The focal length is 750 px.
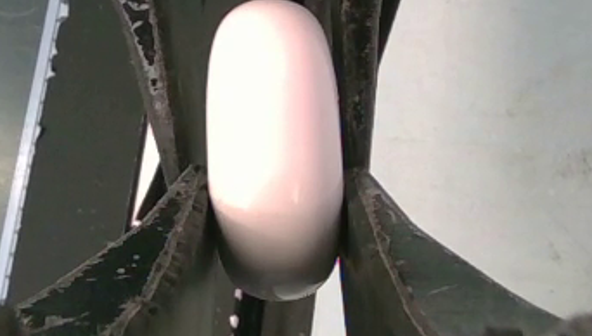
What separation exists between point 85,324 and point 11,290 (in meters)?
0.32

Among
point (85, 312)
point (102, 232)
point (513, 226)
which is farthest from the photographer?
point (102, 232)

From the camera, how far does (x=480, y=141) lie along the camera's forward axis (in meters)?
0.33

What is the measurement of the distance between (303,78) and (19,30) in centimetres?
31.2

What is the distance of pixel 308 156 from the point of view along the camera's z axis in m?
0.12

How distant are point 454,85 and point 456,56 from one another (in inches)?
0.54

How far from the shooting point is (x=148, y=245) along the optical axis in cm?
10.3

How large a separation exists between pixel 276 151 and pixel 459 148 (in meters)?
0.22

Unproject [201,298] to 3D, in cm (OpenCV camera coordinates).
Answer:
(-1.4, 1.9, 10.9)

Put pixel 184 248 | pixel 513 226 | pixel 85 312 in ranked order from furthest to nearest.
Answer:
pixel 513 226 > pixel 184 248 > pixel 85 312

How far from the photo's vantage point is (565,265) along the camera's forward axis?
0.31 meters

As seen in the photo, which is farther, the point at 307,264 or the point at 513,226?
the point at 513,226

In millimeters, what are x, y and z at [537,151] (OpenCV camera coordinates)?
(103, -8, 320)

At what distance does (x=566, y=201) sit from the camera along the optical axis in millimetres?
315

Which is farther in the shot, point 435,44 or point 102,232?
point 102,232

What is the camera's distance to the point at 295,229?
0.385 feet

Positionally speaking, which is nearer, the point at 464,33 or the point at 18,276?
the point at 464,33

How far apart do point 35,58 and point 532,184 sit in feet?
0.83

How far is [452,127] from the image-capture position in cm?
33.1

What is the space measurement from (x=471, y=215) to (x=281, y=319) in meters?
0.10

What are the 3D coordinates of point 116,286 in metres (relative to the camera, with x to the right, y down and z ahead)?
(-0.021, 0.014, 0.088)

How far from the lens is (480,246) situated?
0.32 meters

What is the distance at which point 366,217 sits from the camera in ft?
0.37
